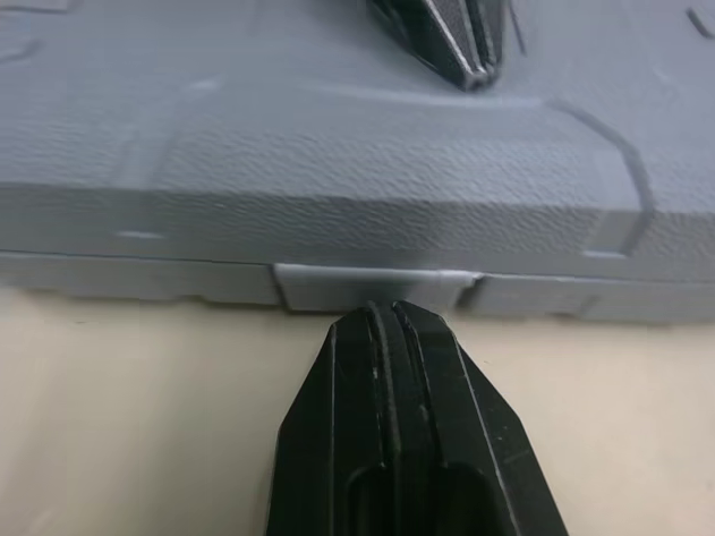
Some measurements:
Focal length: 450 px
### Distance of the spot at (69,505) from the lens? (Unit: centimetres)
8.4 centimetres

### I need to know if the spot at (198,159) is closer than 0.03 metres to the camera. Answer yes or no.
no

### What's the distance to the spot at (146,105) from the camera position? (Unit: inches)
2.9 inches

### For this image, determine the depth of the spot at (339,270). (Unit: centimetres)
8.3 centimetres

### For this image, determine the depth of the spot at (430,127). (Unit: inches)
2.9 inches

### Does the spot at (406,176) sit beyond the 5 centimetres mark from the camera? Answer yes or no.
yes

